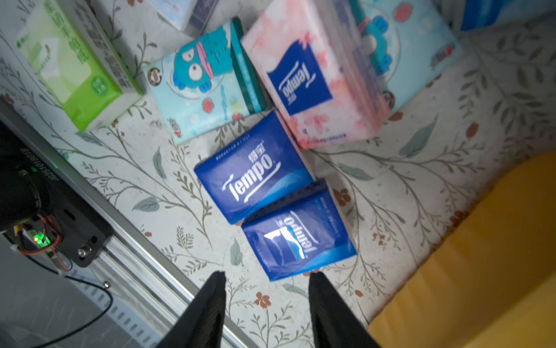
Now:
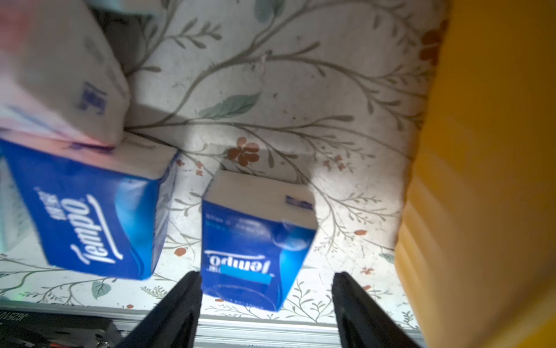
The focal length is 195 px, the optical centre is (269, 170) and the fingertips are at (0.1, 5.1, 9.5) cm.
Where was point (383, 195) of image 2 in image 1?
[389, 277]
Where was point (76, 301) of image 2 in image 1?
[114, 200]
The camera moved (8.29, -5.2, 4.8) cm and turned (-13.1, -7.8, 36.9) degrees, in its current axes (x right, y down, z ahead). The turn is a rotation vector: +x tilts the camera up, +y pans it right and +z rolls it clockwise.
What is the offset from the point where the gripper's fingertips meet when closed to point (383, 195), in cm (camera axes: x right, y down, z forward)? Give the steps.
Same point in image 1: (389, 277)
Lens distortion: small
With the camera's turn undone = (389, 277) rotated by (13.1, 7.8, -36.9) degrees = (451, 132)
Parallax in x = 451 - 383 = 68 px
Pixels from centre = 451 - 269 = 182 px
Depth = (focal length × move right - pixels from centre × move ahead) / parallax = (195 × 8.29 - 182 × 4.8) / 68 = (1616.55 - 873.6) / 68 = 742.95 / 68 = 10.9 cm
Right of the camera = (x - centre x) × depth / focal length = (383 - 269) × 10.9 / 195 = 6.4 cm
Down from the camera = (y - centre y) × depth / focal length = (195 - 170) × 10.9 / 195 = 1.4 cm
From the fingertips = (right, down, depth) - fingertips = (6.4, 1.4, 10.9) - (0.1, 5.1, 9.5) = (6.3, -3.7, 1.4) cm
Between the fingers? no
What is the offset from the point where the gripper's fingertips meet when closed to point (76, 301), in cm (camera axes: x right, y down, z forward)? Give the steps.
Same point in image 1: (114, 200)
Lens distortion: small
With the camera's turn undone = (114, 200) rotated by (13.1, 7.8, -36.9) degrees = (187, 225)
Parallax in x = 187 - 76 = 111 px
Pixels from centre = 187 - 269 = -82 px
Depth = (focal length × move right - pixels from centre × move ahead) / parallax = (195 × 8.29 - (-82) × 4.8) / 111 = (1616.55 - (-393.6)) / 111 = 2010.15 / 111 = 18.1 cm
Right of the camera ≈ -17.9 cm
Down from the camera ≈ 11.4 cm
From the fingertips = (right, down, depth) - fingertips = (-17.9, 11.4, 18.1) - (0.1, 5.1, 9.5) = (-18.0, 6.3, 8.6) cm
Between the fingers? no
